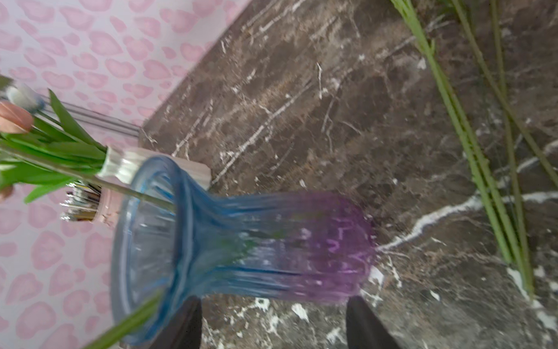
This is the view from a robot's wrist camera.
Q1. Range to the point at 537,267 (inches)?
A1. 8.2in

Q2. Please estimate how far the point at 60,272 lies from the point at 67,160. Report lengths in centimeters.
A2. 50.4cm

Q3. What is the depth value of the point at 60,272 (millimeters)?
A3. 704mm

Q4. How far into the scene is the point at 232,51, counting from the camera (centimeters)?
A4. 56.3cm

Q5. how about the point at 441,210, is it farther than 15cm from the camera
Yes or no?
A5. Yes

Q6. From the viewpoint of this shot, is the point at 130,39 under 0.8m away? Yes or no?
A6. Yes

